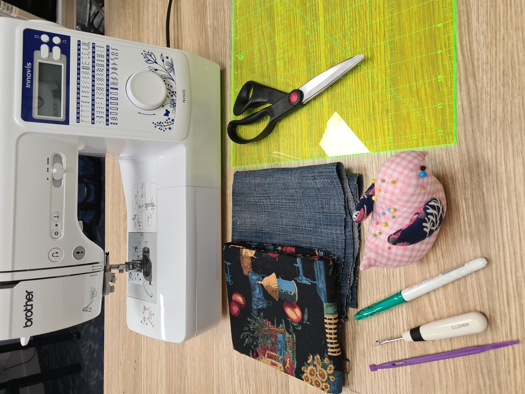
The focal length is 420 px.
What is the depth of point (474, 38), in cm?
34.0
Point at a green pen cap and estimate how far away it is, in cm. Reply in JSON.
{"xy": [380, 306], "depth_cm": 38.1}
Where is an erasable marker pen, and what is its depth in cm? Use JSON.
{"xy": [421, 288], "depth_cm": 35.6}
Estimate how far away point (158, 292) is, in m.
0.51
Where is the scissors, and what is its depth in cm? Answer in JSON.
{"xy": [281, 100], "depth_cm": 44.5}
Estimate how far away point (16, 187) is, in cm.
39.6
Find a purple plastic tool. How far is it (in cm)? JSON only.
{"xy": [442, 355], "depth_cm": 35.2}
